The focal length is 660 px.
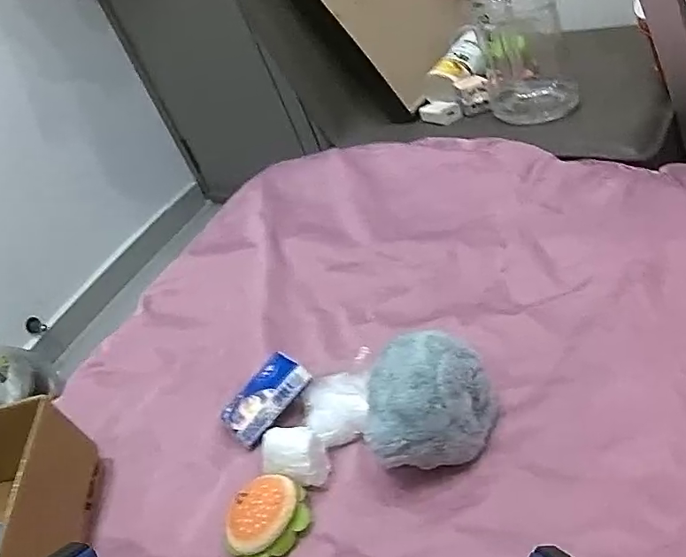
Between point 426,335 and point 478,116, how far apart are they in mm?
514

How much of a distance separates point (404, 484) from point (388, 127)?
605 mm

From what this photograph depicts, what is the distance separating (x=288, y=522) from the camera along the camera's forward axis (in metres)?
0.397

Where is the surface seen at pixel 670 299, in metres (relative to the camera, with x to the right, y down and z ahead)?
(0.237, 0.007, 0.439)

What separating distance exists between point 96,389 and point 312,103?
1.560 feet

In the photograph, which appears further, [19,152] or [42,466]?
[19,152]

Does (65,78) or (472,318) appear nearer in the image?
(472,318)

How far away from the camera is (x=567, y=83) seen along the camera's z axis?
0.754 meters

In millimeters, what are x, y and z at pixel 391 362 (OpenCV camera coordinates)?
(30, 51, 401)

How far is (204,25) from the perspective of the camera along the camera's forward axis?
1.453m

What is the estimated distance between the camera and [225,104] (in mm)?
1621

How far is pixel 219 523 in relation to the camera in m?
0.435

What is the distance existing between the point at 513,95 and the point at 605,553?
0.595m

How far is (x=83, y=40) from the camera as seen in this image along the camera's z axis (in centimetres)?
153.2

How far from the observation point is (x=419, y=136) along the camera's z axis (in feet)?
2.818

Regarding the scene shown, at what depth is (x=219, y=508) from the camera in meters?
0.445

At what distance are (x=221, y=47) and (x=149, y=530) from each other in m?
1.270

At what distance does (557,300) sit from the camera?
0.488m

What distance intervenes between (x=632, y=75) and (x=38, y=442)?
32.07 inches

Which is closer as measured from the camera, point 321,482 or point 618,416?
point 618,416

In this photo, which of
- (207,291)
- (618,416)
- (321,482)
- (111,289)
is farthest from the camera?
(111,289)

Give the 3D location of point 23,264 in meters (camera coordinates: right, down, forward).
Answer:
(-0.772, -0.055, 1.481)

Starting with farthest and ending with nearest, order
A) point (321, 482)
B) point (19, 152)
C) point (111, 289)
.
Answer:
point (111, 289) > point (19, 152) > point (321, 482)
